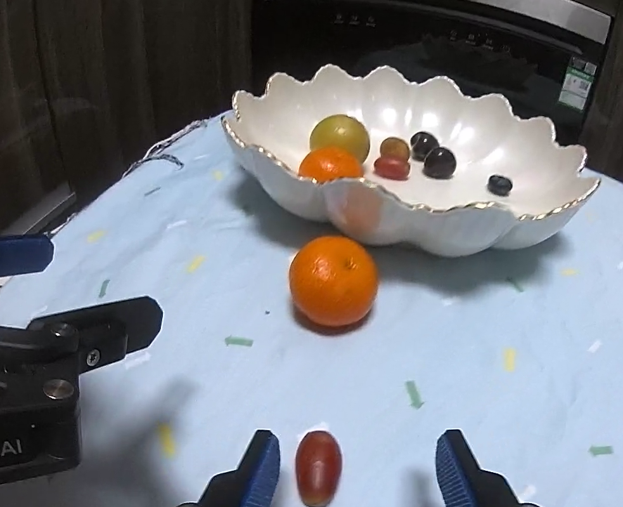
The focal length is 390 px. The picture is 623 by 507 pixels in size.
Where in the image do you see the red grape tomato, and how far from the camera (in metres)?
(319, 469), 0.125 metres

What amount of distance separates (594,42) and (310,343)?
58.8 cm

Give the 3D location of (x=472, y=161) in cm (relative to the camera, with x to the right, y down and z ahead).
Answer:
(15.0, -9.4, 34.6)

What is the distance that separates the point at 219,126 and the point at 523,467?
0.412 meters

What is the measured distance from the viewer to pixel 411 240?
0.693 feet

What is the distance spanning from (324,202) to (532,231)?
11.7cm

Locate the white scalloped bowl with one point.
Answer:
(479, 226)

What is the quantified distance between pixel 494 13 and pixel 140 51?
0.513 meters

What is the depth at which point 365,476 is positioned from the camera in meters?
0.133

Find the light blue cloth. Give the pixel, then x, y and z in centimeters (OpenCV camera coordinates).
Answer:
[542,391], at (11.5, 6.5, 16.0)

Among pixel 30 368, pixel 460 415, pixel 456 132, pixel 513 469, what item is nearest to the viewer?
pixel 30 368

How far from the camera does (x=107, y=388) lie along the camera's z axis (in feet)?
0.541

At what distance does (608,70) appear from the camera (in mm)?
410

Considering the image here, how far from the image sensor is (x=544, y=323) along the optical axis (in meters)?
0.197

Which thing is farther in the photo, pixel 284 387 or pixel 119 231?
pixel 119 231

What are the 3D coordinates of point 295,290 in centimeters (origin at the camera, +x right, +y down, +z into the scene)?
(-0.8, 1.8, 18.6)

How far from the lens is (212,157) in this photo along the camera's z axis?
355mm

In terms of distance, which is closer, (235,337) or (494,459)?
(494,459)

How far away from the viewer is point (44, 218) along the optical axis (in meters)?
0.432

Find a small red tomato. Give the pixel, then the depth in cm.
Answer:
[392,167], 30.5 cm

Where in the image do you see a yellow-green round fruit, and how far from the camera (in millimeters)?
[340,136], 285 millimeters

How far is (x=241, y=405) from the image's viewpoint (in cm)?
16.0
